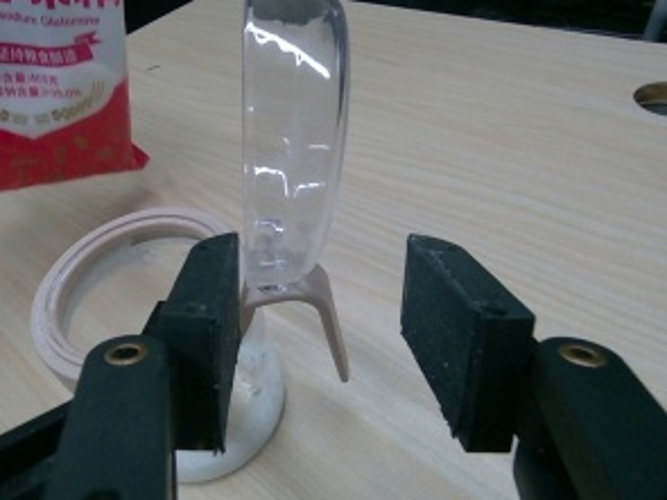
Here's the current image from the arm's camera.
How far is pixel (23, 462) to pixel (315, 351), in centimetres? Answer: 19.4 centimetres
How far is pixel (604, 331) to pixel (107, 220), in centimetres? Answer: 30.7 centimetres
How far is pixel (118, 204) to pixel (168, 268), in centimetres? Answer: 8.7 centimetres
